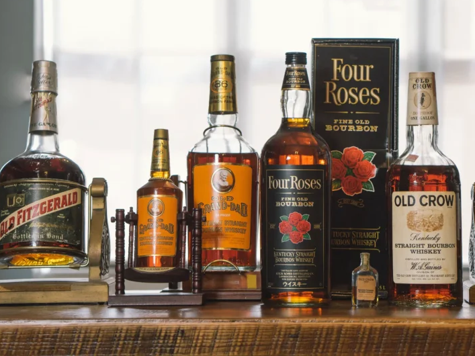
Estimate how far from the lens the black cardboard box is. Roughly is fine.
1.8m
The miniature glass bottle seen at 365,284 — depth? Roughly is fine.
1.6m
How far does the gold bottle cap seen at 223,85 lie from the point of view of this shot? Roughly is fine.
1.8m
Estimate the camera's range to the point at 439,191. Roughly is fine.
1.7m
Need depth of the point at 309,209 from the camera. Roughly is fine.
1.7m
depth from camera for the point at 91,244
Roughly is fine.
1.7m
Give me the direct distance from the gold bottle cap seen at 223,85 to the miniature glass bottle seen at 365,284. Roughly is fine.
0.4m
